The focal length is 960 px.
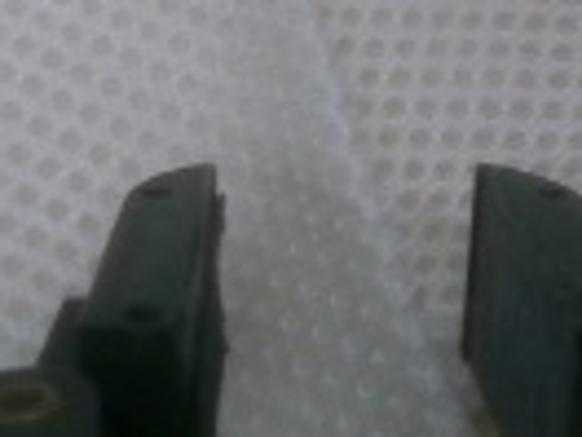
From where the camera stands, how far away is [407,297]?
0.112 m

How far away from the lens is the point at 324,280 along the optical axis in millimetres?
113

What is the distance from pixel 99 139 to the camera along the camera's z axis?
0.119 meters

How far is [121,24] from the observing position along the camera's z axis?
125 millimetres

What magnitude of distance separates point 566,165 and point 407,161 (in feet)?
0.067

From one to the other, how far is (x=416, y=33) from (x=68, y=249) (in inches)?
2.16

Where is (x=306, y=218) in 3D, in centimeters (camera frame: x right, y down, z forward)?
(0.2, 0.0, 11.6)

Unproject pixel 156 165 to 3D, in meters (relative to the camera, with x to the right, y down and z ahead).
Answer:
(-0.017, -0.007, 0.120)

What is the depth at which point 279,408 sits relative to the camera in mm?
107

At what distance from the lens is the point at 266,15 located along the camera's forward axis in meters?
0.127

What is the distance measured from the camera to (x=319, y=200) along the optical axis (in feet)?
0.383

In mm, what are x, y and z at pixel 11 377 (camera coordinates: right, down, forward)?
(-21, 12, 71)

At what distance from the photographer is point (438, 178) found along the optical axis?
0.123 m

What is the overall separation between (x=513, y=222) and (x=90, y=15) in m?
0.066

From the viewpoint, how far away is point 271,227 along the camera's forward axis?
11.6 cm
